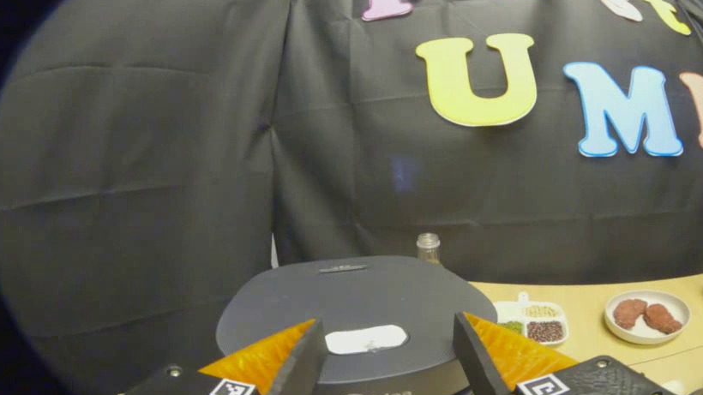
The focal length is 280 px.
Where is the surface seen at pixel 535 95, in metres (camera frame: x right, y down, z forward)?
(0.481, -0.315, 0.561)

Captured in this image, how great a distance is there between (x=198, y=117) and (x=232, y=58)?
0.29 m

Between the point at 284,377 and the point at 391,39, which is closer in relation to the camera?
the point at 284,377

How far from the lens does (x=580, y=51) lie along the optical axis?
18.22 inches

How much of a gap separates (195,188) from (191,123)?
0.704 feet

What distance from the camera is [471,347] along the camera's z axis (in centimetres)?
10.5

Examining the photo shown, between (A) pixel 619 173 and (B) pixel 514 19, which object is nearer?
(A) pixel 619 173

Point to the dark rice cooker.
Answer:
(353, 299)

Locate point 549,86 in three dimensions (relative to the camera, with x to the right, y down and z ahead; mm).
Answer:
(529, -352, 541)

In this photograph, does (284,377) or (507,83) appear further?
(507,83)

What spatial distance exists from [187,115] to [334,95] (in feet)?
1.54

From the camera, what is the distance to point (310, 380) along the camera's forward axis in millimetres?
112

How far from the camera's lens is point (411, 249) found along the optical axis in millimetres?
761

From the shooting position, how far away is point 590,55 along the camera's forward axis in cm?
44.9

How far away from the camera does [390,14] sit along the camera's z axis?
2.427ft

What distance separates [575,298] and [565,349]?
23.3 centimetres

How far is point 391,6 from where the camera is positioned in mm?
736

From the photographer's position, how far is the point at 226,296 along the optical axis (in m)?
0.70
